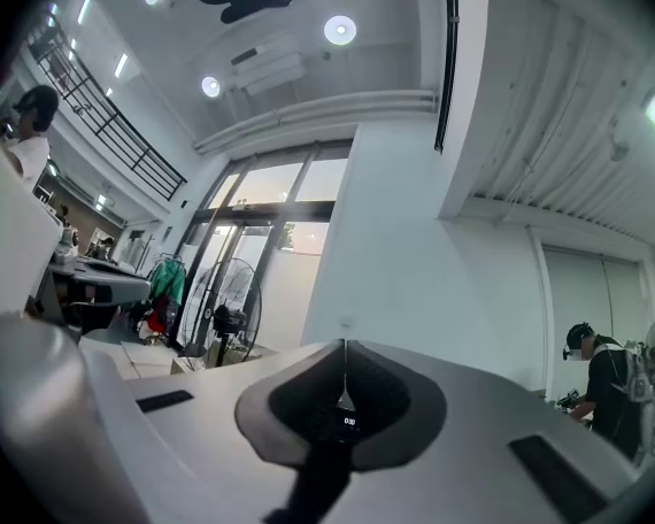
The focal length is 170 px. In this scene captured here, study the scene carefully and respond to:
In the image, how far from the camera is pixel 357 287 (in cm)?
160.1

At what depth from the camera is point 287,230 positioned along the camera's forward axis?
2597mm

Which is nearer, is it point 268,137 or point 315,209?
point 315,209

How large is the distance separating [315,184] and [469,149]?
2.381 m

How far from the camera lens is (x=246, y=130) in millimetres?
3588

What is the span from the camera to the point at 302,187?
288.1 cm

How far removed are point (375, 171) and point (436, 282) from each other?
1615 mm

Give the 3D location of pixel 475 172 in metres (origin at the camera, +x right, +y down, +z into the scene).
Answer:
(1.165, -0.708, 0.995)

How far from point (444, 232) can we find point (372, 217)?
2.560ft

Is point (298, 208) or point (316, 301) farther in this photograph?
point (298, 208)

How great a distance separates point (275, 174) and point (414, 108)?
3.075 m

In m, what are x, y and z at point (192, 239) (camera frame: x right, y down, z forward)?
(-3.036, -0.470, 3.387)

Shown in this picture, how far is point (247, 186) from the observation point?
3441 millimetres

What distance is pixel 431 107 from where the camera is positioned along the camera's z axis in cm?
218.6

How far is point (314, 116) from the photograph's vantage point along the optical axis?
10.038ft

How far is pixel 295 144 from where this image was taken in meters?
3.534

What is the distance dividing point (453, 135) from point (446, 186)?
463 millimetres

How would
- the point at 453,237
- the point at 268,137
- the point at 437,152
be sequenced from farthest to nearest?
the point at 268,137
the point at 437,152
the point at 453,237

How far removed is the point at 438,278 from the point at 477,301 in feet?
1.397

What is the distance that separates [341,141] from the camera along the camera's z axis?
10.416ft

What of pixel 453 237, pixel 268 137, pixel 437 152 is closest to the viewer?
pixel 453 237

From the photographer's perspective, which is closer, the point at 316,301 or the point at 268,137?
the point at 316,301

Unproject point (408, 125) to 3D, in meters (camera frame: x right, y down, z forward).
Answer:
(1.394, -2.418, 2.359)
